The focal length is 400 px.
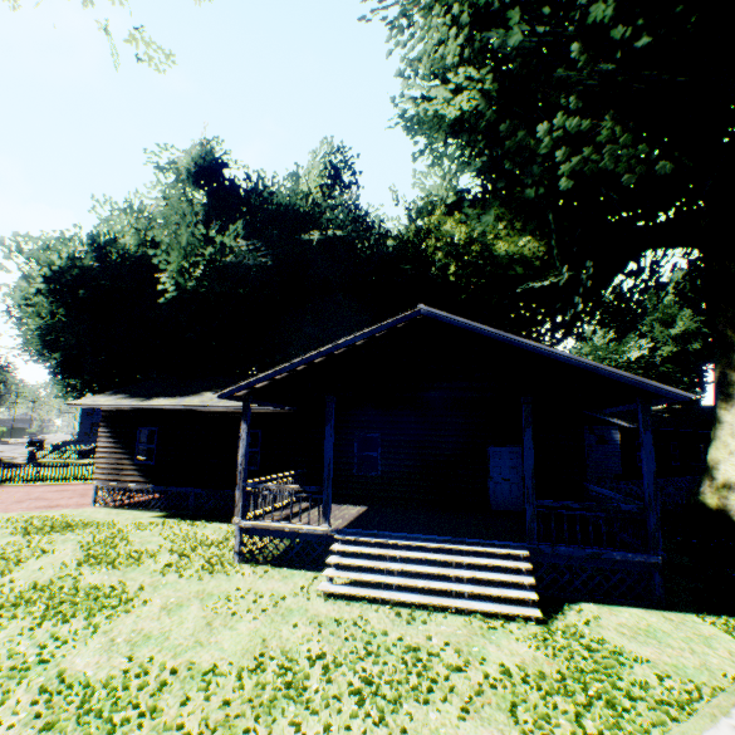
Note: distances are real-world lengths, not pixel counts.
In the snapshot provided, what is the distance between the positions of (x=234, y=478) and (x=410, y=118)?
26.9m

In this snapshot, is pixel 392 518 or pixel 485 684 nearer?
pixel 485 684

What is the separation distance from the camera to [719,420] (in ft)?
60.7

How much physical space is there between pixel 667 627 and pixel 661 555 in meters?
1.45

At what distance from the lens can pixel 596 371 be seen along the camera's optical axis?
9128 millimetres

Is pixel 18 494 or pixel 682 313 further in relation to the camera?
pixel 682 313

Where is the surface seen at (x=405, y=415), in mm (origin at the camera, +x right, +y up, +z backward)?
(1420, -1835, -15355)

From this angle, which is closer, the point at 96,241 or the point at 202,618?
the point at 202,618

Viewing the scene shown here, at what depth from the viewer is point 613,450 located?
1020 inches

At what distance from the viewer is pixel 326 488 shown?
10.5 meters

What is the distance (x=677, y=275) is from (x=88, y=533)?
225 ft

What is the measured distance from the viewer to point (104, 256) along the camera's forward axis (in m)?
22.0

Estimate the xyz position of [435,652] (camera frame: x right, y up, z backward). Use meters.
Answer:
(1.08, -4.58, -6.42)

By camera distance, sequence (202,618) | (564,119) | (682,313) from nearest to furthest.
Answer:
(202,618), (564,119), (682,313)

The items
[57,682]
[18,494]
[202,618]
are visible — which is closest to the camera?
[57,682]

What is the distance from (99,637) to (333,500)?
9.13m

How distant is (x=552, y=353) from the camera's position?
9.38m

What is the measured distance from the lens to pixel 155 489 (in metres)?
17.1

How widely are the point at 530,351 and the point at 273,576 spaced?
27.1 ft

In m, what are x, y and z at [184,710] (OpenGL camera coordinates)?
(-2.30, -4.30, -4.93)

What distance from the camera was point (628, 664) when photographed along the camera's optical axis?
6.38 m

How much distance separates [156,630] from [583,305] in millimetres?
26950

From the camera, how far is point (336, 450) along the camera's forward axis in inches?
618
